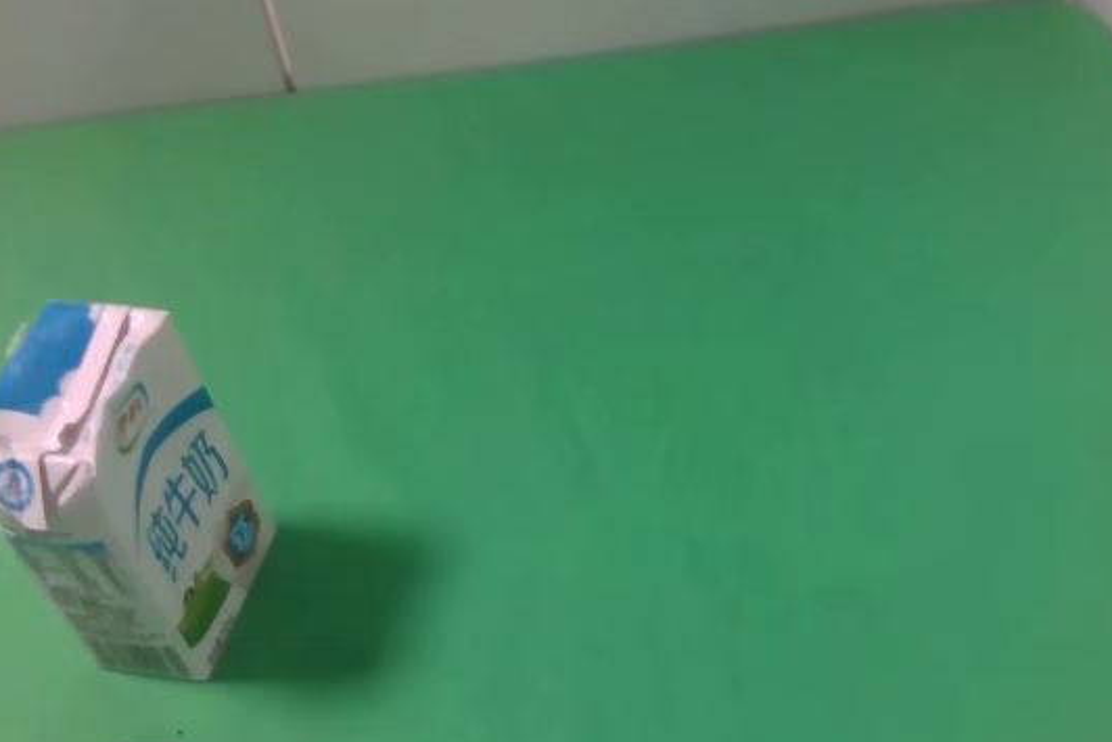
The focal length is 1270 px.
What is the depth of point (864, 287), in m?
0.535
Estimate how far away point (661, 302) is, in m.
0.534
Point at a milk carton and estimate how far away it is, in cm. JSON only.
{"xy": [120, 519], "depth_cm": 36.3}
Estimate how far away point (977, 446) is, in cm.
47.5
